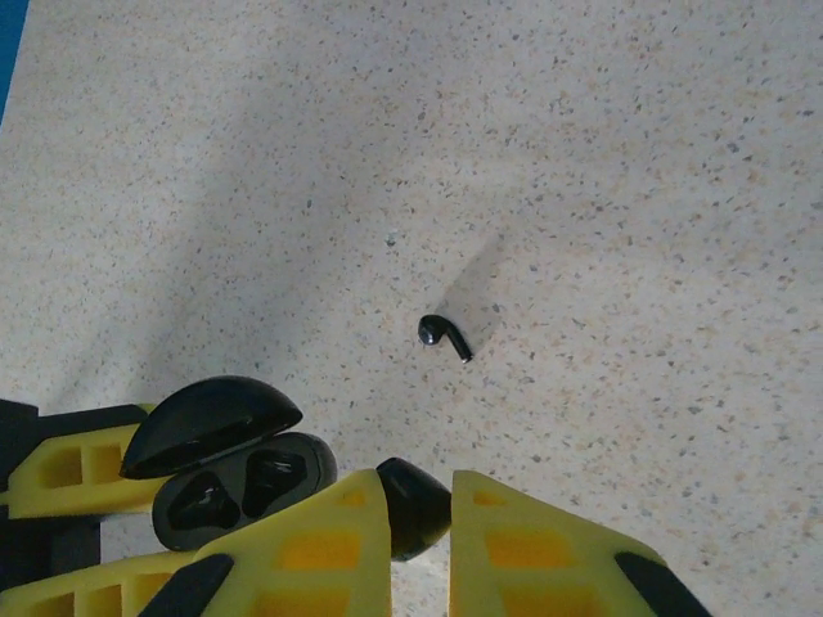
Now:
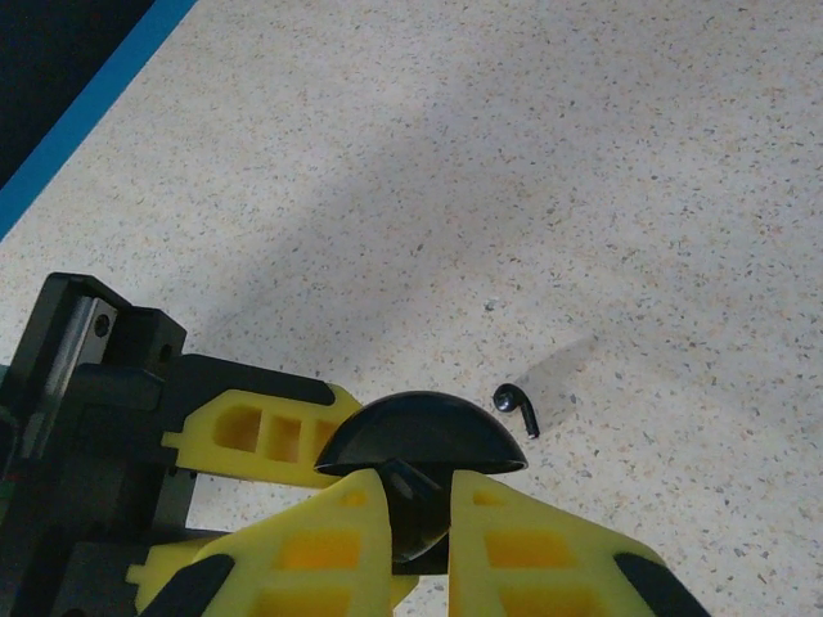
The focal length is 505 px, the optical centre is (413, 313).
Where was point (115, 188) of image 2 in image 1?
[24, 249]
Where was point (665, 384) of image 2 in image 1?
[582, 262]
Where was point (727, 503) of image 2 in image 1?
[671, 364]
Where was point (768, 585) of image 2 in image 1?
[729, 433]
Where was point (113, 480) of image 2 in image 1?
moved
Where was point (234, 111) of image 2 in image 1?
[99, 127]
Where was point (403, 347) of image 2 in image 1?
[324, 312]
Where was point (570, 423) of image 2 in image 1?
[499, 334]
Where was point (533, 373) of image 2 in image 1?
[450, 295]
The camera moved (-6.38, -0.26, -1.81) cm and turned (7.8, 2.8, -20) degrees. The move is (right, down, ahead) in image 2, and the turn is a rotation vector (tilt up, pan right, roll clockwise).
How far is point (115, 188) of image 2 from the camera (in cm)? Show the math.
In image 1: (24, 249)
Lens distortion: small
Without the rotation = (24, 249) rotated by (-7.8, -2.8, 20) degrees = (29, 181)
Shift in x = 29 - 115 = -86 px
Pixels from centre = 29 - 413 = -384 px
Depth = (focal length * move right - pixels from centre * move ahead) / shift = (505 * (-6.38) - (-384) * (-1.81)) / (-86) = (-3221.9 - 695.04) / (-86) = -3916.94 / (-86) = 45.5 cm
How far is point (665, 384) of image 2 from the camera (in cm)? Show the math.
In image 1: (582, 262)
Lens distortion: small
Without the rotation = (582, 262) rotated by (-7.8, -2.8, 20) degrees = (551, 386)
Shift in x = 551 - 665 = -114 px
Pixels from centre = 551 - 413 = 138 px
Depth = (focal length * move right - pixels from centre * move ahead) / shift = (505 * (-6.38) - 138 * (-1.81)) / (-114) = (-3221.9 - (-249.78)) / (-114) = -2972.12 / (-114) = 26.1 cm
